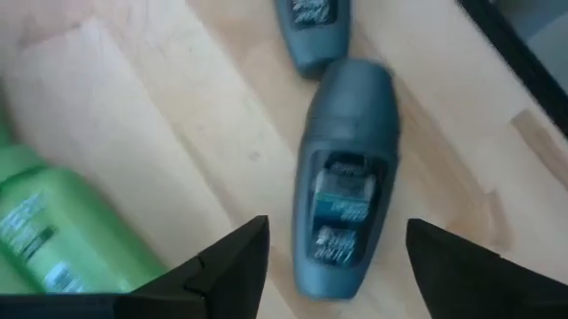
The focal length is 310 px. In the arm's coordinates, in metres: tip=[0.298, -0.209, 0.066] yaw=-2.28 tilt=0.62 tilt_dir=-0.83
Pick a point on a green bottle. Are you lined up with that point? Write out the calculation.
Green bottle: at (53, 235)
Going straight down, the gripper lands at: (328, 236)
Gap right in the image ≈ -0.117 m
Gap up in the image ≈ 0.000 m
Image right, in the arm's axes = (cos(yaw), sin(yaw)) = (cos(-2.28), sin(-2.28)) = (-0.651, -0.759)
Image up, in the arm's axes = (-sin(yaw), cos(yaw)) = (0.759, -0.651)
Move = gap right * image right + gap up * image up = -0.117 * (-0.651, -0.759) + 0.000 * (0.759, -0.651) = (0.076, 0.089) m
Goal = tip + move = (0.298, -0.209) + (0.076, 0.089) = (0.374, -0.120) m
Distance to move = sqrt(0.076^2 + 0.089^2) = 0.117 m
Lined up (within 0.02 m)? 0.117 >= 0.02, so no
